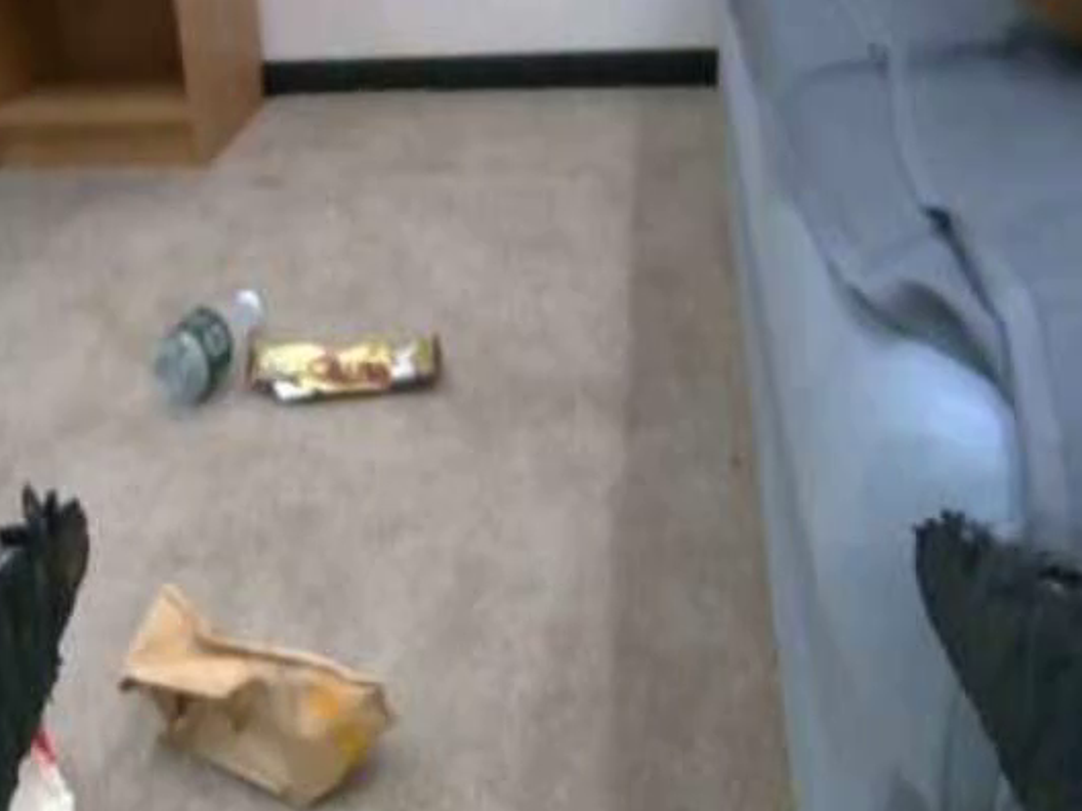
In the real world, the longest dimension of the paper bag is about seven inches.
The distance between the lens and the paper bag is twenty-six inches.
